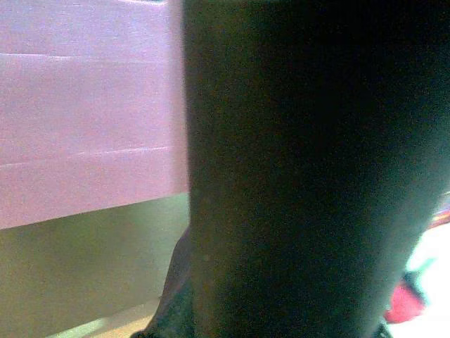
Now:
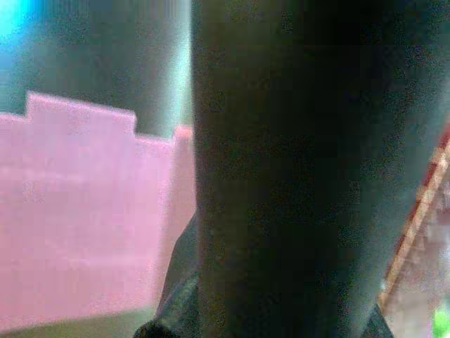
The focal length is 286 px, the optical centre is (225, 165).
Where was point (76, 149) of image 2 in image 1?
[51, 14]
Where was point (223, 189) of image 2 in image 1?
moved
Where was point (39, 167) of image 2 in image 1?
[15, 41]
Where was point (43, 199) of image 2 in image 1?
[35, 82]
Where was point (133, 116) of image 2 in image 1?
out of view
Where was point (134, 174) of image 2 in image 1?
[129, 43]
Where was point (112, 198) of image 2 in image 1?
[111, 75]
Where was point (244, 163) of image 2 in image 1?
moved
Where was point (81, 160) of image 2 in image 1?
[61, 28]
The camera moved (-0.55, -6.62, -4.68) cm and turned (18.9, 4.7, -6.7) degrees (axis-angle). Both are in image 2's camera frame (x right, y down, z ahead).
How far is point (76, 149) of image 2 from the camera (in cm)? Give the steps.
Match in image 1: (51, 14)
Lens distortion: small
Without the rotation = (51, 14) rotated by (-18.9, -4.7, 6.7) degrees = (53, 97)
Shift in y = 97 - 149 = -52 px
Pixels from centre = 97 - 165 = -68 px
Depth = (focal length × move down - pixels from centre × move ahead) / shift = (286 × (-6.62) - (-68) × (-4.68)) / (-52) = (-1893.32 - 318.24) / (-52) = -2211.56 / (-52) = 42.5 cm
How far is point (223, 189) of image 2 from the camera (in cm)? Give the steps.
Match in image 1: it moved, so can't triangulate
Depth by eye ≈ 6.6 cm
